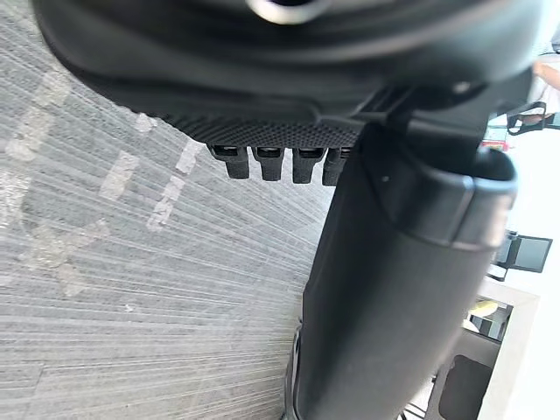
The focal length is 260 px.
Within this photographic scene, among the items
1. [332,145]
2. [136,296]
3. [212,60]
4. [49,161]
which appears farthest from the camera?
[136,296]

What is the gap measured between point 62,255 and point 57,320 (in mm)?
143

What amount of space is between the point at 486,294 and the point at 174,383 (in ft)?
3.26

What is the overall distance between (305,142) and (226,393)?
1.10 m

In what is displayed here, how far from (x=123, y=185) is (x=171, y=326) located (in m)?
0.41

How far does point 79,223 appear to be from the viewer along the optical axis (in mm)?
539

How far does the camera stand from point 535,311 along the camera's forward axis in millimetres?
744

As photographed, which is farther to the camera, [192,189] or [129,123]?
[192,189]

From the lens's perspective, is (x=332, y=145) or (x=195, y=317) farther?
(x=195, y=317)

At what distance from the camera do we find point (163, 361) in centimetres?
73.9

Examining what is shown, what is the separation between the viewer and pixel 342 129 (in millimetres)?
70

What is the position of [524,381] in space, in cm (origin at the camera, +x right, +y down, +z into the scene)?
(65.7, 45.0, 73.3)

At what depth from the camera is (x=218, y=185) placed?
2.477 ft

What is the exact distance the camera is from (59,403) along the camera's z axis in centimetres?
56.7

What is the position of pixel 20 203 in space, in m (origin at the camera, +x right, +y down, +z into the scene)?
(-0.494, -0.037, 0.462)

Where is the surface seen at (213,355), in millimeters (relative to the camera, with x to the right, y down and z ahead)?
(-267, 438, 866)

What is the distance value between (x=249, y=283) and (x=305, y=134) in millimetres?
892

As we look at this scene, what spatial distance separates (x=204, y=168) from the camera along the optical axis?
0.71 meters

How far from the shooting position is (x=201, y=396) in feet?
2.84

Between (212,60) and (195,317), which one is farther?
(195,317)

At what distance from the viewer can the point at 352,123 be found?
57 millimetres

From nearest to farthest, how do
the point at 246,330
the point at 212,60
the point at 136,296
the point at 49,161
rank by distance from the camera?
the point at 212,60 < the point at 49,161 < the point at 136,296 < the point at 246,330

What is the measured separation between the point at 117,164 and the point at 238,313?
1.954ft
